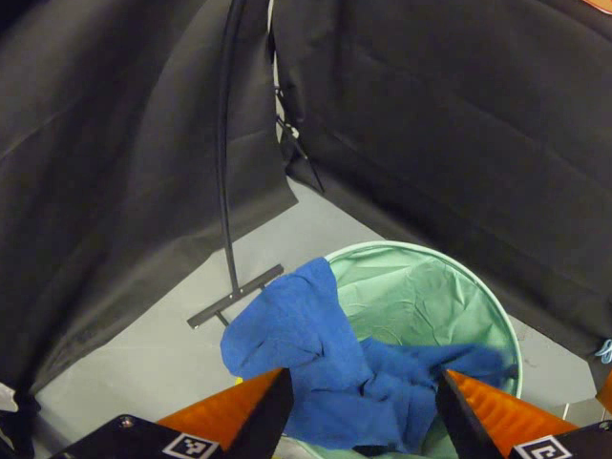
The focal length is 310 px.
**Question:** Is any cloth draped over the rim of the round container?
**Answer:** Yes, a blue cloth is.

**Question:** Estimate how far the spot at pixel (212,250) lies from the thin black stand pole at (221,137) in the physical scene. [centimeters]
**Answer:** Roughly 62.7 centimetres

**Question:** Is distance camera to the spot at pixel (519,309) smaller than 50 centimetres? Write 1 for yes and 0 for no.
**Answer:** 0

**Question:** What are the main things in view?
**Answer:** Gripper fingers, blue cloth, green round hamper, black curtains, thin black pole, grey floor

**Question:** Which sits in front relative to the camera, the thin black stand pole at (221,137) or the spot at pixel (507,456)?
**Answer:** The spot at pixel (507,456)

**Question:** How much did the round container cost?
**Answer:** Can't tell from the photo.

